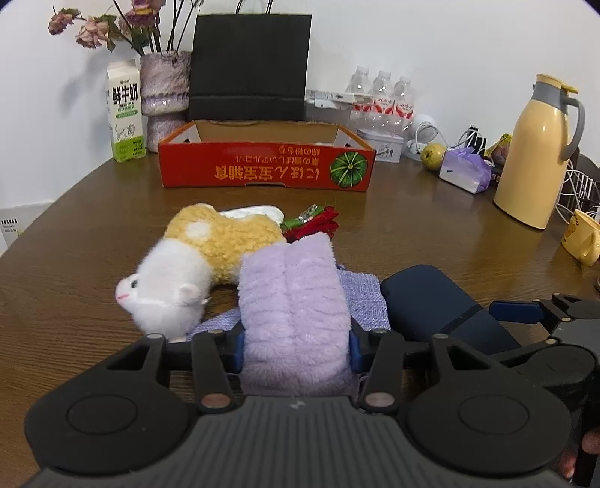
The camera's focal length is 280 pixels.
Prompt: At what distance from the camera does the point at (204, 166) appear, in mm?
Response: 380 millimeters

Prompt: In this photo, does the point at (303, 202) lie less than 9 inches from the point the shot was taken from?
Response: no

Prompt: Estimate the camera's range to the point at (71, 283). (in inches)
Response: 8.1 inches

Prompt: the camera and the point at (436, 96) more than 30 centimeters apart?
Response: yes

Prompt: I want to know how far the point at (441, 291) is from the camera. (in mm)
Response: 203 millimeters

